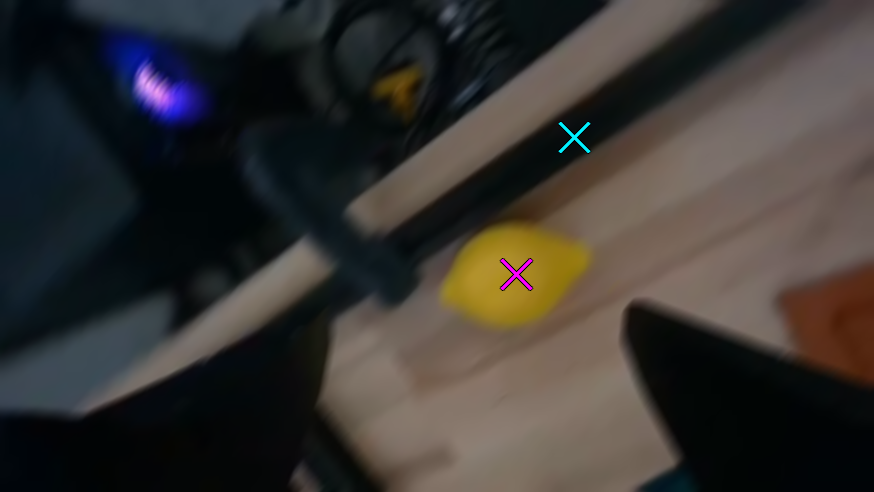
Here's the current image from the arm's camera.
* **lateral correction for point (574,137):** Right
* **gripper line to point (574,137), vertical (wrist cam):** Up by 3.8cm
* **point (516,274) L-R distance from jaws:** Right by 1.9cm
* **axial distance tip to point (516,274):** 6.4cm
